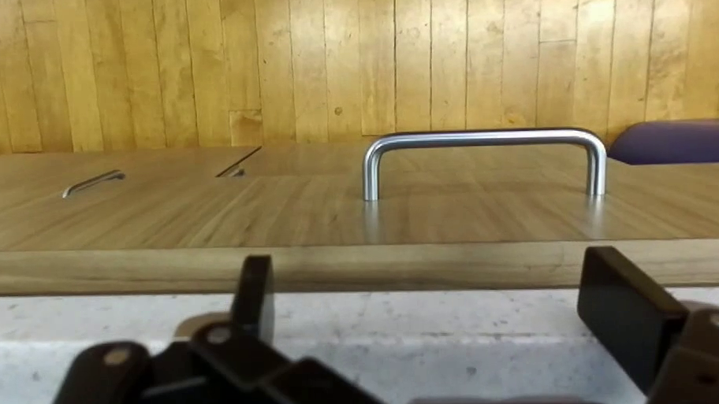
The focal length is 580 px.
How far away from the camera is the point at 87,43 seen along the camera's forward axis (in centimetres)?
94.9

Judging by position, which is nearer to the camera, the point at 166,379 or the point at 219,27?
the point at 166,379

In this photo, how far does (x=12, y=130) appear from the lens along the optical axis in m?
0.97

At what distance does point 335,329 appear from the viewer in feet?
0.54

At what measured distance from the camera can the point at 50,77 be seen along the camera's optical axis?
95.8 cm

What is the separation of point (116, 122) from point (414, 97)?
504 mm

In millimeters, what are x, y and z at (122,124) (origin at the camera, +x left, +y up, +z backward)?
(405, 133, -965)

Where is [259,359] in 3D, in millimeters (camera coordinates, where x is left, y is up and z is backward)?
(18, -29, -104)

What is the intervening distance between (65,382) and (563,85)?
36.67 inches

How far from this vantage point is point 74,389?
96mm

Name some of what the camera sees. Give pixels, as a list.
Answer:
- silver handle (484, 138)

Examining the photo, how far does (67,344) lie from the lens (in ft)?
0.52

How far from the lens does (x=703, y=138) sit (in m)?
0.70

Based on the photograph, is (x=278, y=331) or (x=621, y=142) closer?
(x=278, y=331)

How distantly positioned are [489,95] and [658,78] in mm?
250

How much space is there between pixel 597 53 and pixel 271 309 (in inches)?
35.50

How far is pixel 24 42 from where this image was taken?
3.124 ft

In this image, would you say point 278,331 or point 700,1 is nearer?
point 278,331
